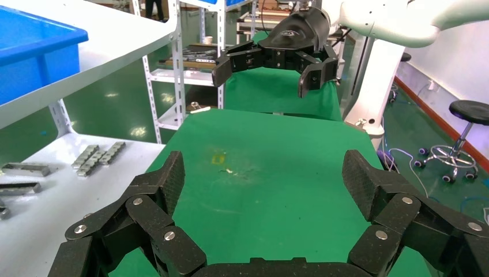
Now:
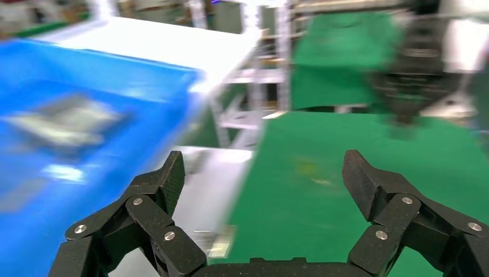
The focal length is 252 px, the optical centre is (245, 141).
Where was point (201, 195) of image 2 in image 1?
[108, 185]
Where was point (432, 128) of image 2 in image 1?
[336, 130]
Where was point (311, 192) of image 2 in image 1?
[215, 179]
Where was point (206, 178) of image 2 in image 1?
[119, 168]
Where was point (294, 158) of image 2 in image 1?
[207, 148]
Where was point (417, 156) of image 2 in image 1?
[319, 152]
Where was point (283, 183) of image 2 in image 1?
[190, 170]
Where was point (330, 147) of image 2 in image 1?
[244, 140]
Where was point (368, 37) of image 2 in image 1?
hidden
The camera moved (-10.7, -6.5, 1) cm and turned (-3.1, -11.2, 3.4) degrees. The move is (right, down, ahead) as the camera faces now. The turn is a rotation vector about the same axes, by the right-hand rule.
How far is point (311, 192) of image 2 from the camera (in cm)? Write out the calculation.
Same point in image 1: (215, 179)
Lens distortion: small
Without the rotation = (215, 179) rotated by (3.1, 11.2, -3.4) degrees = (266, 165)
Parallax in x = 266 − 311 = -45 px
Pixels from centre = 266 − 245 = 21 px
Depth = (focal length × move right − pixels from centre × move ahead) / parallax = (252 × (-10.7) − 21 × 1) / (-45) = (-2696.4 − 21) / (-45) = -2717.4 / (-45) = 60.4 cm
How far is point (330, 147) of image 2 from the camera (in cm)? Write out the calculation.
Same point in image 1: (244, 140)
Lens distortion: small
Without the rotation = (244, 140) rotated by (3.1, 11.2, -3.4) degrees = (293, 125)
Parallax in x = 293 − 330 = -37 px
Pixels from centre = 293 − 245 = 48 px
Depth = (focal length × move right − pixels from centre × move ahead) / parallax = (252 × (-10.7) − 48 × 1) / (-37) = (-2696.4 − 48) / (-37) = -2744.4 / (-37) = 74.2 cm
